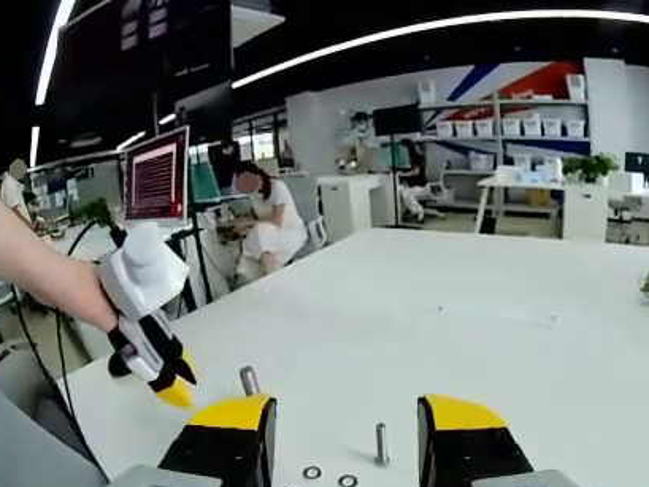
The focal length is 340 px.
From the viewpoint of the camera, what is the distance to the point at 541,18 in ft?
11.223

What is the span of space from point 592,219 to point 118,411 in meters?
3.331

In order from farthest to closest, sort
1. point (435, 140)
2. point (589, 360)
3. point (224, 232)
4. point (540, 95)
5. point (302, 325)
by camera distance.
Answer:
point (435, 140) > point (540, 95) > point (224, 232) > point (302, 325) > point (589, 360)

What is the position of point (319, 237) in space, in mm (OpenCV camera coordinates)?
(-49, -68, 3544)

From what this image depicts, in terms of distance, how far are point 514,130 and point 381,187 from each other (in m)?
2.717

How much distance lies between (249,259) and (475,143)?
4657 mm

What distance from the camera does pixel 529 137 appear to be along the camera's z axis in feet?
15.228

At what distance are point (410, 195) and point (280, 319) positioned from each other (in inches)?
174.04

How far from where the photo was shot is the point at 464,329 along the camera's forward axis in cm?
54.3

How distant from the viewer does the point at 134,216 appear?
3.054ft

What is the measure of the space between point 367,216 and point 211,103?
2.706 m

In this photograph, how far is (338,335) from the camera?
1.917 feet

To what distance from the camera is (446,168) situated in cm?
585.8

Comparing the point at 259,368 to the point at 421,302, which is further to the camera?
the point at 421,302

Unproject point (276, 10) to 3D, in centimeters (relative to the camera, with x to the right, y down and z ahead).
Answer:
(-54.2, -254.4, 298.3)

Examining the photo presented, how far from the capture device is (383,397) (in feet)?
1.340

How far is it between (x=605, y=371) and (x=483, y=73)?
620.5cm

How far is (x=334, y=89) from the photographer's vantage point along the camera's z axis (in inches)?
261.24

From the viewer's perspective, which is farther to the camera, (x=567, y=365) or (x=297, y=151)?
(x=297, y=151)

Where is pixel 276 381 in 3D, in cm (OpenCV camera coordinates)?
(-7.2, 20.6, 46.9)

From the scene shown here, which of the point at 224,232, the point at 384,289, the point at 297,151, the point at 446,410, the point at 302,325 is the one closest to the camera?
the point at 446,410

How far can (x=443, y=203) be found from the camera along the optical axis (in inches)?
221.91

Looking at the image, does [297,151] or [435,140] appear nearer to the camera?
[435,140]
